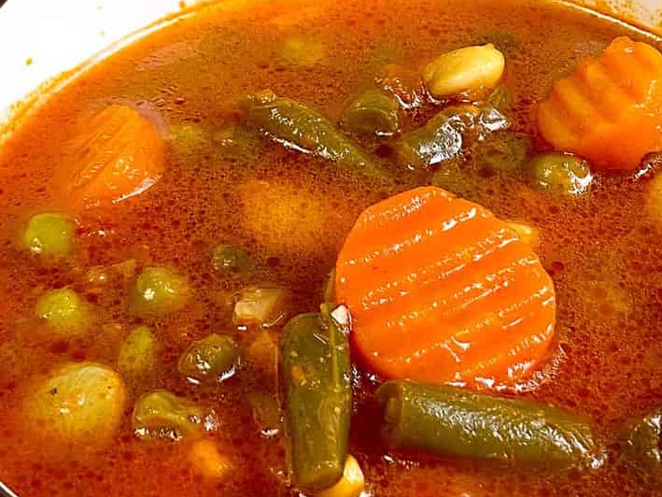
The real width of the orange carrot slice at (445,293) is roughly 3.2 cm.
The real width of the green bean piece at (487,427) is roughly 0.8 cm.
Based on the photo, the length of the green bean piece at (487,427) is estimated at 3.0 cm.
